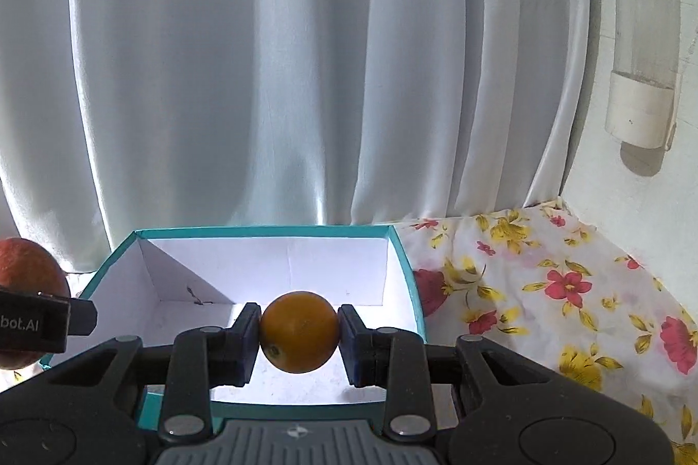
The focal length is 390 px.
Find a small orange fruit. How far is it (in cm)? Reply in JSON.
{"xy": [300, 329], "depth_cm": 12.2}
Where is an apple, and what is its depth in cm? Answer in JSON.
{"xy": [17, 270], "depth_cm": 15.0}
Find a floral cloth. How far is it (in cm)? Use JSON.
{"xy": [549, 286], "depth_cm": 40.8}
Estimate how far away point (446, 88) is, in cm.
44.0
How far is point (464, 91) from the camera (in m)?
0.449
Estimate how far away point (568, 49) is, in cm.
42.4
